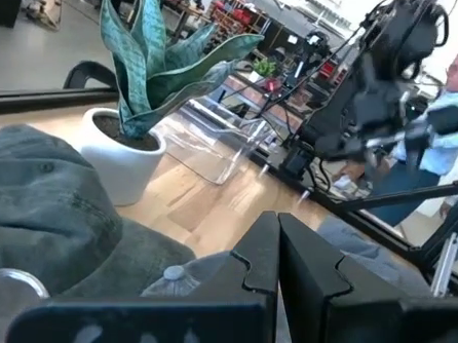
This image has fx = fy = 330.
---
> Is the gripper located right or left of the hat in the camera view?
Right.
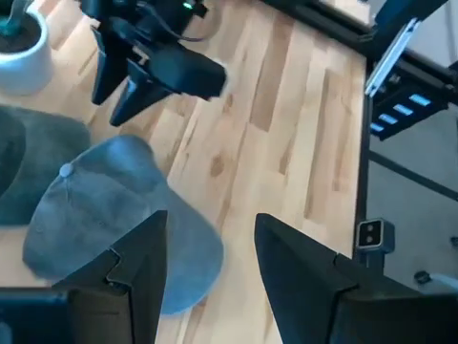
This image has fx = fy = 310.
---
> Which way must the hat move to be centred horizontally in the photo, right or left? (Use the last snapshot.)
Right.
